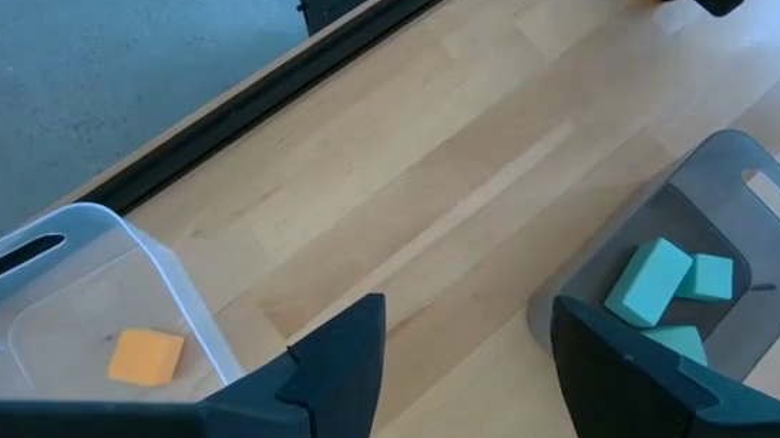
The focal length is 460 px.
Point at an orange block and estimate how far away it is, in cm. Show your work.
Location: (145, 356)
Endpoints: (139, 384), (151, 330)
Size in pixels = √((151 - 139)² + (384 - 330)²) = 55 px
Physical size ≈ 3.6 cm
Depth = focal length × physical size / size in pixels = 460 × 3.6 / 55 = 30.1 cm
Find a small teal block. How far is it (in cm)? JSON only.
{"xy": [658, 268], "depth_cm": 34.4}
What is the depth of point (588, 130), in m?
0.399
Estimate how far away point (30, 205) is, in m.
1.141
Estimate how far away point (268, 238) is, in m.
0.354
